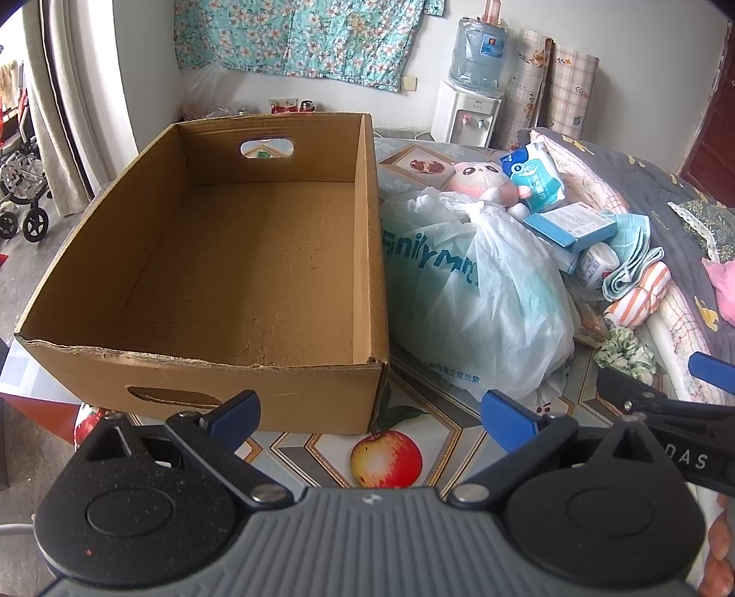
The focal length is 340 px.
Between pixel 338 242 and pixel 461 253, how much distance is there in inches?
6.90

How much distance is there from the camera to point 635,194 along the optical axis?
1.611ft

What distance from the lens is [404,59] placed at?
54.31 inches

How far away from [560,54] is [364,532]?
2.002 m

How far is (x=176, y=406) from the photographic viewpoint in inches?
8.16

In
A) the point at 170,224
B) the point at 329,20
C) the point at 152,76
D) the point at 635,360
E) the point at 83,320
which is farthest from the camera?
the point at 329,20

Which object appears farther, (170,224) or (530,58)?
(530,58)

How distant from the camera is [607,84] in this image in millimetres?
1340

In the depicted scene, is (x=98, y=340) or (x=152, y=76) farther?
(x=152, y=76)

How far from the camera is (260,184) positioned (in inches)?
18.27

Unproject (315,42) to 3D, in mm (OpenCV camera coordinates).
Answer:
(-274, -1317, 1277)

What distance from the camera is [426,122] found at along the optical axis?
1697 mm

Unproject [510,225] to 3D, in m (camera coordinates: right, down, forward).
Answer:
(0.121, -0.076, 0.275)

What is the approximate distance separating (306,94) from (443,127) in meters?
0.740

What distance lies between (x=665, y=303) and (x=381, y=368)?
41.2 centimetres

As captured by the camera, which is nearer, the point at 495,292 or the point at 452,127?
the point at 495,292

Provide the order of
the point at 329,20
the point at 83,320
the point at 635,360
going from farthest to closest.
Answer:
1. the point at 329,20
2. the point at 635,360
3. the point at 83,320

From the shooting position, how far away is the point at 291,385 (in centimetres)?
17.7

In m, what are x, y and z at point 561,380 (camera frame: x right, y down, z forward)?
(0.183, 0.066, 0.291)

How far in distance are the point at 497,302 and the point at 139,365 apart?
0.250 meters

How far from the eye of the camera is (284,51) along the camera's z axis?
4.230ft

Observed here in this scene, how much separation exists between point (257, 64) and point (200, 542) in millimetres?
1872

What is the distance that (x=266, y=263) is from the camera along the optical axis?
1.220 ft
